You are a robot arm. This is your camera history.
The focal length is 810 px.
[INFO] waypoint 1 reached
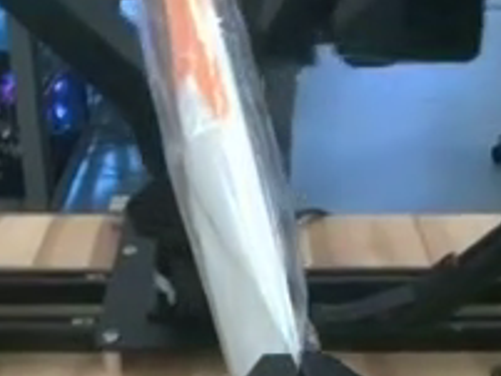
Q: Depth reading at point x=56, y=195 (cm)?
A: 217.5 centimetres
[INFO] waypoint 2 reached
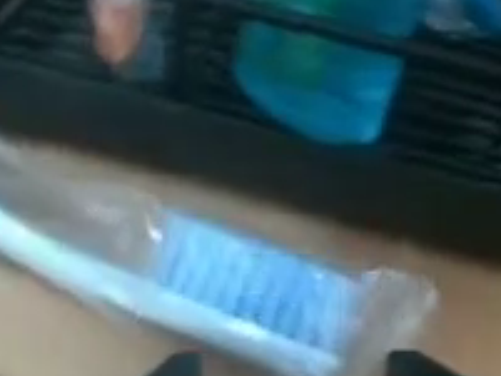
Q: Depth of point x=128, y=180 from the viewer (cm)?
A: 13.4 centimetres
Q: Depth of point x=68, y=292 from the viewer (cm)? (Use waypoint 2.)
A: 11.4 centimetres
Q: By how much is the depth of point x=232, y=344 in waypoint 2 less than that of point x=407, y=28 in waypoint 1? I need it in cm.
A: 18.4 centimetres
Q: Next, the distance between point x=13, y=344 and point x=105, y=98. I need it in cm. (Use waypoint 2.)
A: 4.6 centimetres
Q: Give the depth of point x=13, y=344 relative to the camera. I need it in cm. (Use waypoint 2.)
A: 10.5 centimetres
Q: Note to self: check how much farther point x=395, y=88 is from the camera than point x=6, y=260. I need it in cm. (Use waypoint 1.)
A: 288.4 centimetres
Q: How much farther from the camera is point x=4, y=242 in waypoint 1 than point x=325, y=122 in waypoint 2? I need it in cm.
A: 51.7 centimetres
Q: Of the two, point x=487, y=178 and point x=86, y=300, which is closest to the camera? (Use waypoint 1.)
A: point x=86, y=300
